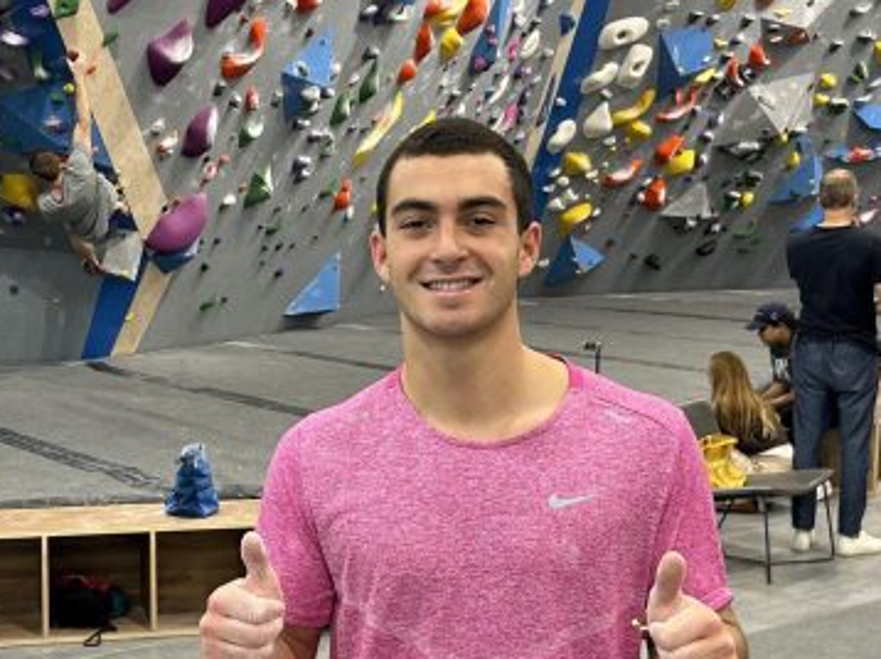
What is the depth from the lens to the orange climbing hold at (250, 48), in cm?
876.6
